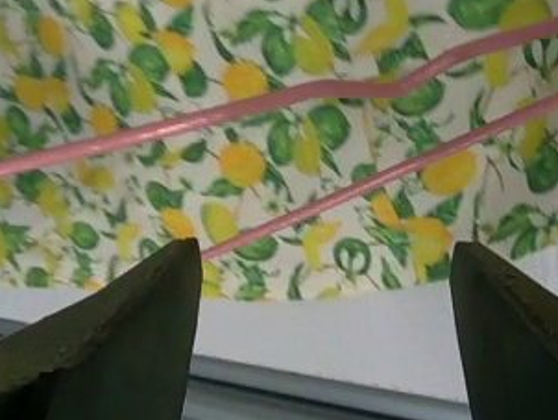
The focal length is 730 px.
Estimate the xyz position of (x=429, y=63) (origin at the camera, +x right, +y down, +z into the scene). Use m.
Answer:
(0.057, -0.056, 0.277)

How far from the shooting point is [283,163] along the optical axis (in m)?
0.34

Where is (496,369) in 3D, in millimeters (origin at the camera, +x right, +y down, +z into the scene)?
(34, 25, 116)

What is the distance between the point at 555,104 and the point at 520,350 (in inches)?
7.28

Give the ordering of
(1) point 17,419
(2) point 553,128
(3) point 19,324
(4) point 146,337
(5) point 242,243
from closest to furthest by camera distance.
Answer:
1. (1) point 17,419
2. (4) point 146,337
3. (2) point 553,128
4. (5) point 242,243
5. (3) point 19,324

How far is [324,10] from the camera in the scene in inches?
11.38

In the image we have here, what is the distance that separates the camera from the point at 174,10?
323 millimetres

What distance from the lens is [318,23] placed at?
294 mm

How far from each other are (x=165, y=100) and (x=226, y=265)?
0.290ft

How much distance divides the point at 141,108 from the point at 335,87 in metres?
0.11

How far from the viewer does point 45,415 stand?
7.8 cm

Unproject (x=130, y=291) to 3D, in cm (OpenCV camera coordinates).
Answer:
(-2.3, 1.2, 11.5)

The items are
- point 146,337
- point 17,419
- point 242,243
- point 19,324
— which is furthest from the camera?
point 19,324

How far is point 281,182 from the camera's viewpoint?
1.137 feet

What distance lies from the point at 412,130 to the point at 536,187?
0.05 metres

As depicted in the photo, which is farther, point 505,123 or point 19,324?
point 19,324

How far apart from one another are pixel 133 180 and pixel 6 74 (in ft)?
0.31

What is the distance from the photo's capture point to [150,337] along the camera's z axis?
115mm

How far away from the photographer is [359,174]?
0.32 metres

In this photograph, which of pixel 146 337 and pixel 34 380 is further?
pixel 146 337

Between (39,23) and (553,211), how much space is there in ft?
0.86

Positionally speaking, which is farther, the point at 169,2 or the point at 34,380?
the point at 169,2

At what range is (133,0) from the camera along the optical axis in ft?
1.08
